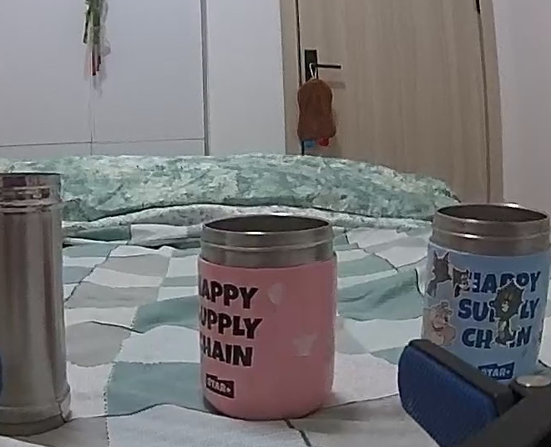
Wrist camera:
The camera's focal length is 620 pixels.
Weighing the point at (423, 18) against the point at (527, 252) for camera distance, the nearer is the point at (527, 252).
The point at (244, 55) and the point at (423, 18) are 0.76 metres apart.
A string stretched from the point at (54, 40) to the point at (56, 122) would measure 0.32 metres.
A straight line from the point at (74, 88) to the point at (327, 60) would be 0.98 metres long.
Relative to the camera, the point at (244, 55) sits at a depth of 2.32 metres.
The camera's distance to the point at (56, 122) comes out to 2.23 metres.
